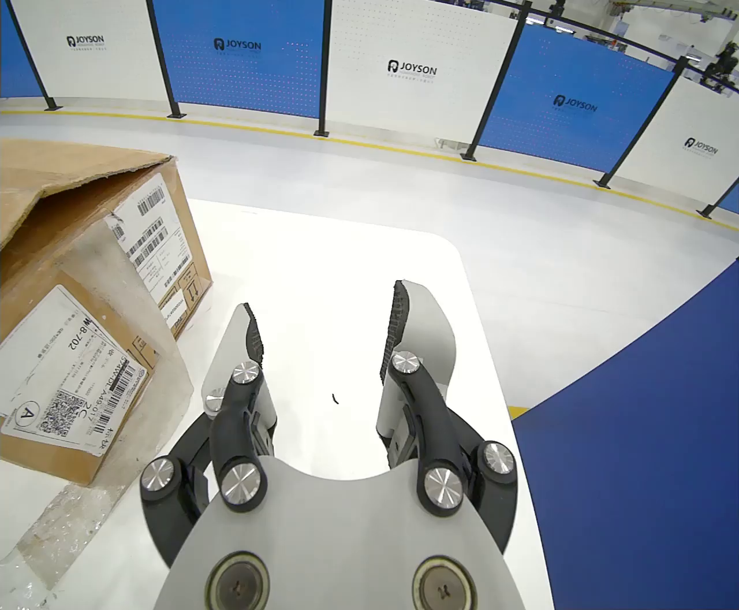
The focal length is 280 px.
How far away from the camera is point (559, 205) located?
219.7 centimetres

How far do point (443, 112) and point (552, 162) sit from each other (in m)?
1.211

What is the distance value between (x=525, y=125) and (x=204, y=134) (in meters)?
2.836

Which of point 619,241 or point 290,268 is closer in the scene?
point 290,268

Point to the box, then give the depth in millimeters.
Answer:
[62,230], 179 millimeters

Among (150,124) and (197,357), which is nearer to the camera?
(197,357)

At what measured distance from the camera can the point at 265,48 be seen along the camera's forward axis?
2221 mm

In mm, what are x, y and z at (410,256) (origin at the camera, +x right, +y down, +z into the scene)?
(101, -74, 450)

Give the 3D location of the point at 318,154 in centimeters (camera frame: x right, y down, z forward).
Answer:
(-23.5, -124.1, 232.9)

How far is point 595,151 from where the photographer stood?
2432 mm

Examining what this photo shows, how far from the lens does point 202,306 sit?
345 millimetres

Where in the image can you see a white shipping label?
[68,382]

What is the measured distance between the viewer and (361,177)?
6.949 feet

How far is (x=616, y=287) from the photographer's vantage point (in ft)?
5.198

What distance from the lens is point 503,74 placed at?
214.3cm

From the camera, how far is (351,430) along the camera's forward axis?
268 millimetres

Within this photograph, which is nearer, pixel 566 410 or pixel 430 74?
pixel 566 410

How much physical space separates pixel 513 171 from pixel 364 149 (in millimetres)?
1443

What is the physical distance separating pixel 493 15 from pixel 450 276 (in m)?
2.745
